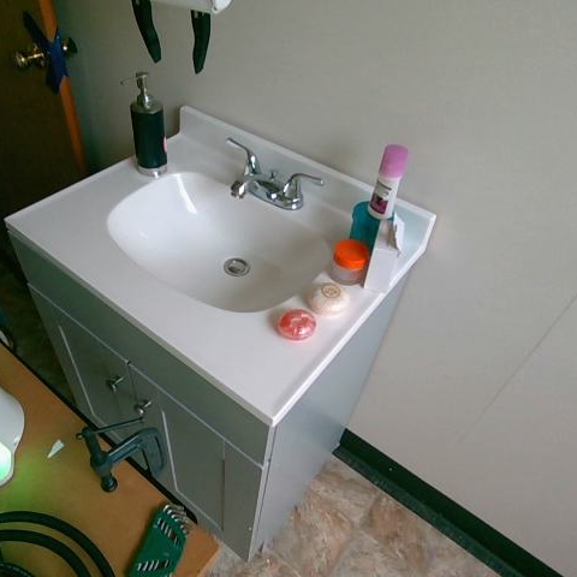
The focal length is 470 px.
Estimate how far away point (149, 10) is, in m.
0.79
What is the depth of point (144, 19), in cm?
80.1
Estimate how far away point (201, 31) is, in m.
0.77
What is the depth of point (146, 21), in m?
0.80
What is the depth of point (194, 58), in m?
0.81
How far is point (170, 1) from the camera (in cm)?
74.8
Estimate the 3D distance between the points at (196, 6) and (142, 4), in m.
0.11
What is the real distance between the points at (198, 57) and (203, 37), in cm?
3.1
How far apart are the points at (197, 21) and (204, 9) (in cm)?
3.1
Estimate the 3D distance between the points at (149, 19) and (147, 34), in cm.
2.6
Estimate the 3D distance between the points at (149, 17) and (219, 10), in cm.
14.3
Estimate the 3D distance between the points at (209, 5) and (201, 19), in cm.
3.6
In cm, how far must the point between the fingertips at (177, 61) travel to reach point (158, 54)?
4.0
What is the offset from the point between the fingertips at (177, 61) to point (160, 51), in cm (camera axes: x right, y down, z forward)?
-3.2, -2.4, 1.0
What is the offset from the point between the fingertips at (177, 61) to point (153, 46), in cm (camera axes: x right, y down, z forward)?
-4.0, -2.2, -1.1
